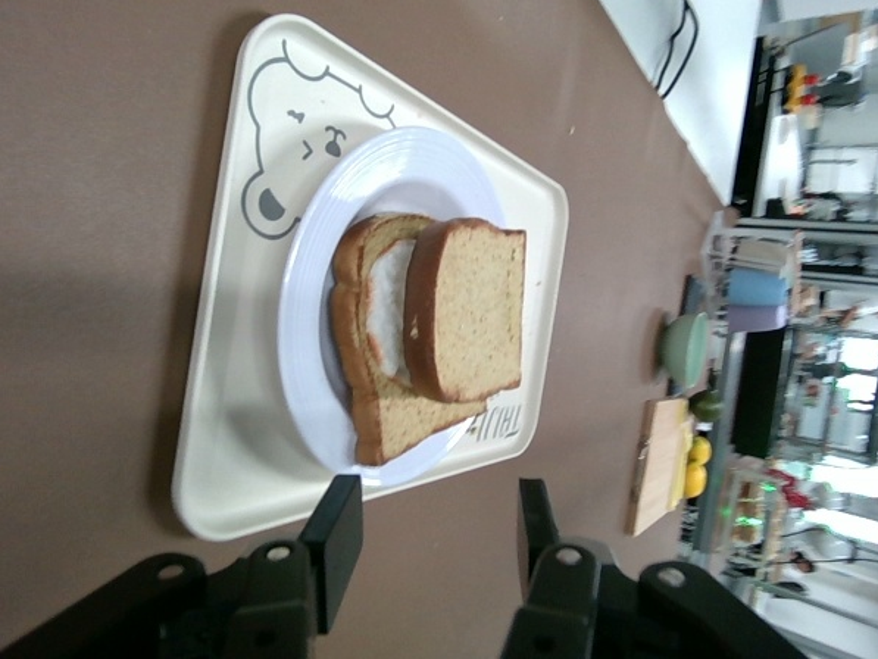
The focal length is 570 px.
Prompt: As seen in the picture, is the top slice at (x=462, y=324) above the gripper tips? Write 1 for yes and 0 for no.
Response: 1.

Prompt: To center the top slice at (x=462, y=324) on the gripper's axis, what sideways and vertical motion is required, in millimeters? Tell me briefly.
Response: It's 3 mm right and 41 mm up.

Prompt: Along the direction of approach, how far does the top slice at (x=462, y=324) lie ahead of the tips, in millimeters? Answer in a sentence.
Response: The approach-axis offset between the TCP and the top slice at (x=462, y=324) is 171 mm.

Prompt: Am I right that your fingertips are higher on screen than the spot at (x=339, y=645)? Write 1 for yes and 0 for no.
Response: 1.

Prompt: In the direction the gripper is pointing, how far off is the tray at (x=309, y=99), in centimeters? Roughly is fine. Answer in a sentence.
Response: Measured along the approach axis, the fingertips are short of the tray at (x=309, y=99) by 16 cm.

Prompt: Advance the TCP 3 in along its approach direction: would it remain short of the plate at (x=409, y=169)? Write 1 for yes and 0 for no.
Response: 1

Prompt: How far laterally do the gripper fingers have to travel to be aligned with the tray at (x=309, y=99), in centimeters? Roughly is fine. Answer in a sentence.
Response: To be in line with the tray at (x=309, y=99), the fingertips should slide 8 cm left.

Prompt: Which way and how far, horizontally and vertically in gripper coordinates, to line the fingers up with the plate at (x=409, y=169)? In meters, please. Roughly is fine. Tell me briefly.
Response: You'd move 0.03 m left and 0.13 m up.

